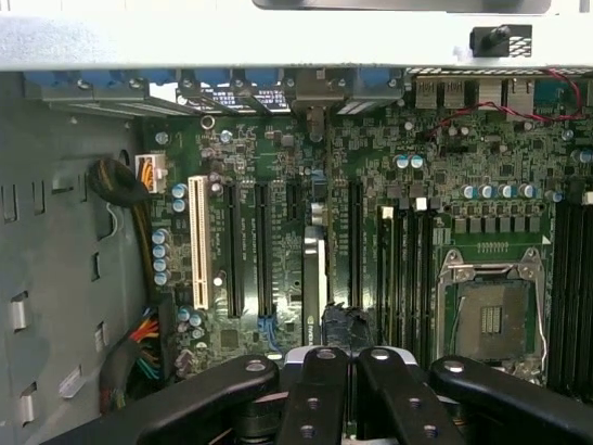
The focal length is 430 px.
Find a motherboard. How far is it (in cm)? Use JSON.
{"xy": [410, 217], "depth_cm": 28.6}
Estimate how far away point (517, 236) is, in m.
0.29
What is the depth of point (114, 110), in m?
0.21
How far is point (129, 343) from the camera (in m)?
0.24
